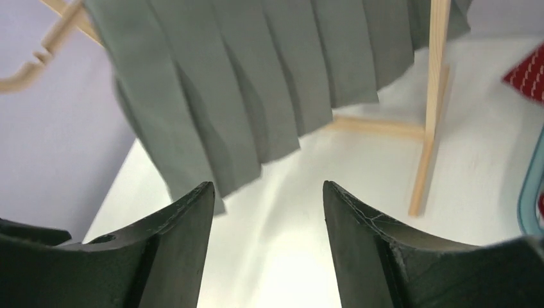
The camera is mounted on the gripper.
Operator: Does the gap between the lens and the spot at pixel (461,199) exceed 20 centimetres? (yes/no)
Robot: Yes
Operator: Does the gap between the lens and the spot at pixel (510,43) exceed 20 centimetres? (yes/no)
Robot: Yes
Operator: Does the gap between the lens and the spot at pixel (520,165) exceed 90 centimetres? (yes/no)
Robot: No
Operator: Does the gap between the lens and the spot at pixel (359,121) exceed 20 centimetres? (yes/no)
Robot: Yes
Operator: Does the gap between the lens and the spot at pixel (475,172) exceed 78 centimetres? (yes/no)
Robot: No
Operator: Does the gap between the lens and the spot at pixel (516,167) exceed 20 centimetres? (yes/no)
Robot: Yes
